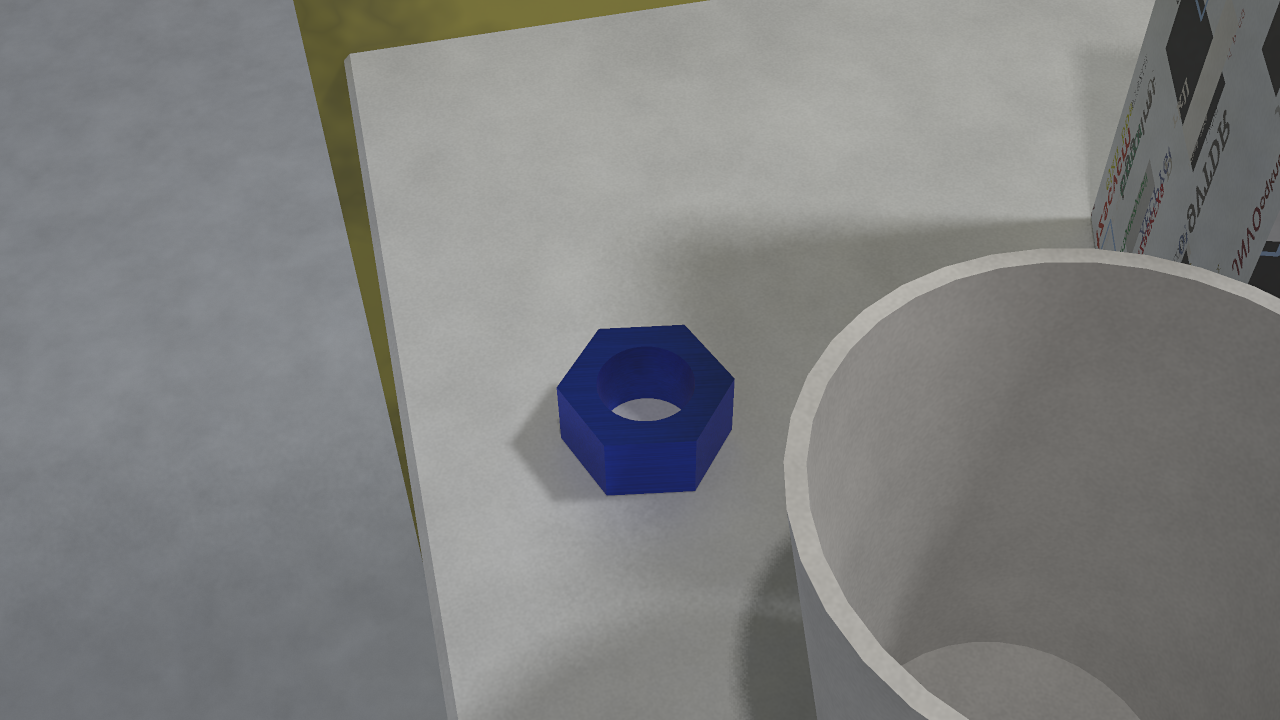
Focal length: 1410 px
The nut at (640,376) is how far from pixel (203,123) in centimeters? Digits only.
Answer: 150.2
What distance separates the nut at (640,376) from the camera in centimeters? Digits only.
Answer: 30.6
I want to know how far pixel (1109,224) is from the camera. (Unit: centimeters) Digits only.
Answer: 32.8
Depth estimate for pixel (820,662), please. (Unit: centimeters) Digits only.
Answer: 19.0
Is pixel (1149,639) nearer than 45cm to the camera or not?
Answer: yes
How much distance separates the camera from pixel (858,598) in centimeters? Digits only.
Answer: 23.5
